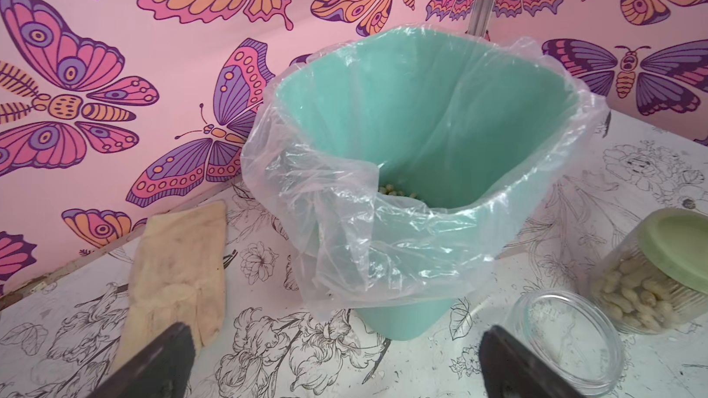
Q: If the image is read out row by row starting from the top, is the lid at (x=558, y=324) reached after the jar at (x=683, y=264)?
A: yes
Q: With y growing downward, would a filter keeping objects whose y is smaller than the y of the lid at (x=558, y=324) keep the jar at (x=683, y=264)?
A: yes
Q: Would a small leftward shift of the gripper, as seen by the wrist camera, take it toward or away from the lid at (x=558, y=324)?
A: away from
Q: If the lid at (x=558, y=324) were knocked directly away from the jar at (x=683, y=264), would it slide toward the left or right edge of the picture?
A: left
